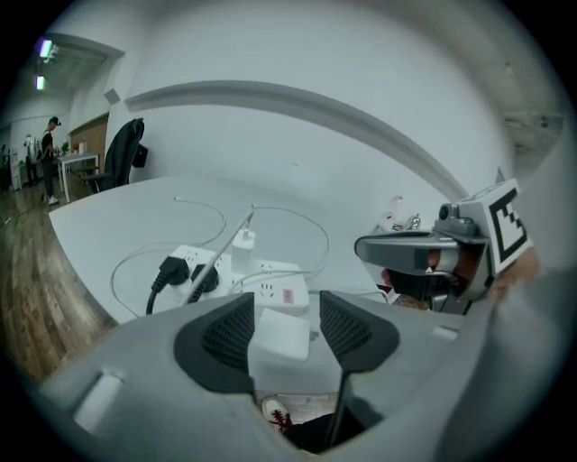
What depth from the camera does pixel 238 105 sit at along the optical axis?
85.6 centimetres

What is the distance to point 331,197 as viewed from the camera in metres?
1.086

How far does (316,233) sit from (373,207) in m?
0.874

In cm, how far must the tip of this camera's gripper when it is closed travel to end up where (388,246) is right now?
10.0

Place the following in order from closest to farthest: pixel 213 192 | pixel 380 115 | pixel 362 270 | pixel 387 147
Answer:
pixel 362 270
pixel 213 192
pixel 380 115
pixel 387 147

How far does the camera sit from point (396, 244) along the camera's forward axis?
11.2 cm

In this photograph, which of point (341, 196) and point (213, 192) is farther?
point (341, 196)

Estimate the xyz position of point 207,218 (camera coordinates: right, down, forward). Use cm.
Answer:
(-24.0, -2.9, 37.5)

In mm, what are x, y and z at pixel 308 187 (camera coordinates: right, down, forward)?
(172, -337, 1077)

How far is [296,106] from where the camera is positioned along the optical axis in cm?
83.4

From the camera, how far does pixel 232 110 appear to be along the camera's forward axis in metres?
0.878

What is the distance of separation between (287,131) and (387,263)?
3.707 feet

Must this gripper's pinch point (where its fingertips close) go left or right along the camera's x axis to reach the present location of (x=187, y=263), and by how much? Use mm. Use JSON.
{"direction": "left", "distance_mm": 161}

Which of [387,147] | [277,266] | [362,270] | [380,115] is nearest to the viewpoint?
[277,266]

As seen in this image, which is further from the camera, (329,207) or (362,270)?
(329,207)

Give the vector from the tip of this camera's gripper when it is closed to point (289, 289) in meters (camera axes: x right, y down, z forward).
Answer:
(-0.005, 0.040, 0.088)

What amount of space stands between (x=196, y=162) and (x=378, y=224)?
5.879 ft

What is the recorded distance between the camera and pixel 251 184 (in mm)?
1112

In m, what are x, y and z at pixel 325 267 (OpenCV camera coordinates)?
(0.095, 0.100, 0.333)

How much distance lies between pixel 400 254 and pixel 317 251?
0.291 m

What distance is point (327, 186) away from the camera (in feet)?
3.464

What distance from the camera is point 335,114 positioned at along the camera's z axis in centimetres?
82.5

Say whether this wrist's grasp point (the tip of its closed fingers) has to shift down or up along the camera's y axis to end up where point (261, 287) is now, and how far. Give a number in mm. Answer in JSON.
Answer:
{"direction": "down", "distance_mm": 33}

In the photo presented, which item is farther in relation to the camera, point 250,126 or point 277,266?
point 250,126

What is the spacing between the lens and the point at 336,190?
106.1 cm

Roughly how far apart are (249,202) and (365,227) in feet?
3.446

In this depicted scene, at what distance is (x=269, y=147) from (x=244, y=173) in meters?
0.298
